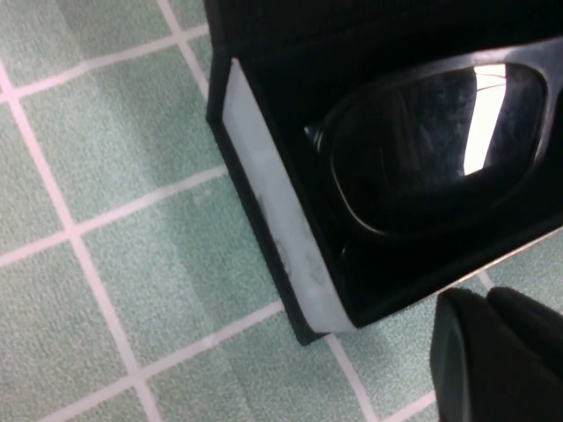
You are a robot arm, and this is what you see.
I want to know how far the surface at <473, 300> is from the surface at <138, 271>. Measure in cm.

Roughly 9.0 cm in a straight line.

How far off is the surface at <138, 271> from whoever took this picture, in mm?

The surface at <138, 271> sits about 150 mm away.

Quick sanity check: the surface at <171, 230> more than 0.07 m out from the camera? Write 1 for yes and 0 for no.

1

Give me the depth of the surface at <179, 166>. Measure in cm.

I'd say 16.1 cm.

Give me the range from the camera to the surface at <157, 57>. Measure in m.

I'd estimate 0.170 m.

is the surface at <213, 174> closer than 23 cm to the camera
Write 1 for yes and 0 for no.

1

